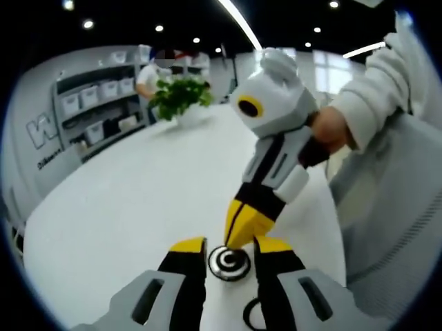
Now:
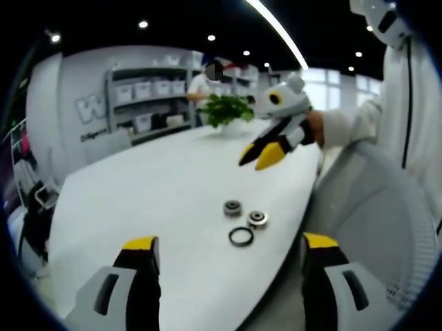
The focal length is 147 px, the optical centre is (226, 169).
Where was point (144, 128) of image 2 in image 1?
[97, 138]
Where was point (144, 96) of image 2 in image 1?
[92, 102]
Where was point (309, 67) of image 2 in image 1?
[263, 47]
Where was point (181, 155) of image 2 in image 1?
[131, 164]
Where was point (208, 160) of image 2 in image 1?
[166, 165]
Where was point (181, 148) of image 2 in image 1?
[131, 154]
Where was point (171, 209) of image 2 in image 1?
[126, 274]
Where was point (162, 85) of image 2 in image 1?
[109, 86]
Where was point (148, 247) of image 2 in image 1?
on the gripper
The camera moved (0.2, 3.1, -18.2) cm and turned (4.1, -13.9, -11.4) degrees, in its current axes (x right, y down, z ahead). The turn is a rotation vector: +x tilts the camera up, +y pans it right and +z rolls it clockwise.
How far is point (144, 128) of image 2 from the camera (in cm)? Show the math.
In image 1: (97, 138)
Lens distortion: too large to triangulate
Depth by eye ≈ 212.5 cm
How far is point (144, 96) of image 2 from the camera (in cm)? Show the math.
In image 1: (92, 102)
Lens distortion: too large to triangulate
Depth by eye ≈ 176.8 cm
